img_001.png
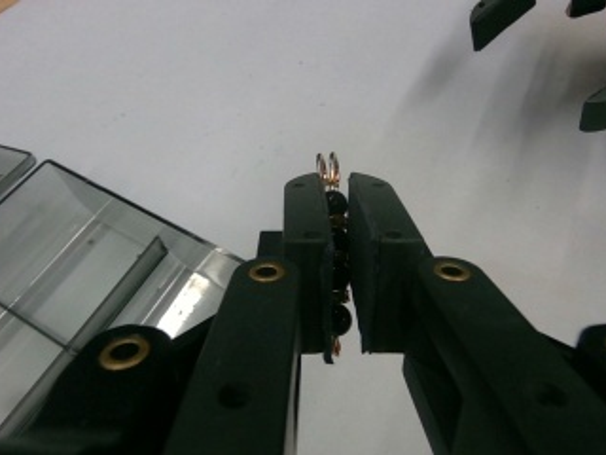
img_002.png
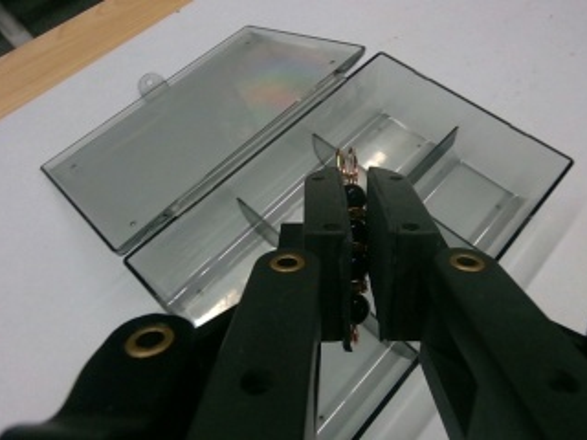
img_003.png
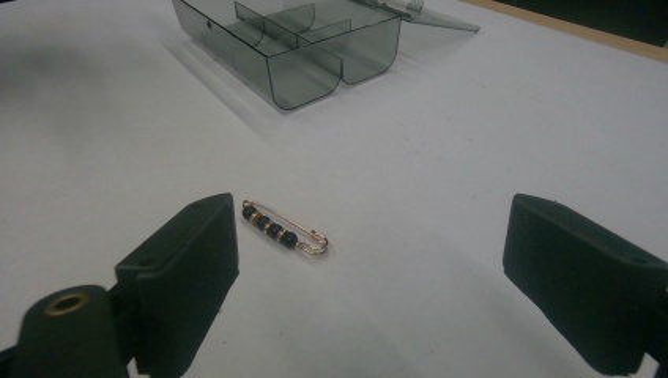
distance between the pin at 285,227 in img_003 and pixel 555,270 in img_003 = 12.4 cm
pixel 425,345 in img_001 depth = 7.7 cm
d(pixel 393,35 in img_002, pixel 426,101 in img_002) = 10.7 cm
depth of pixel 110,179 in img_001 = 24.5 cm
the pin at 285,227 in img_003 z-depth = 17.7 cm
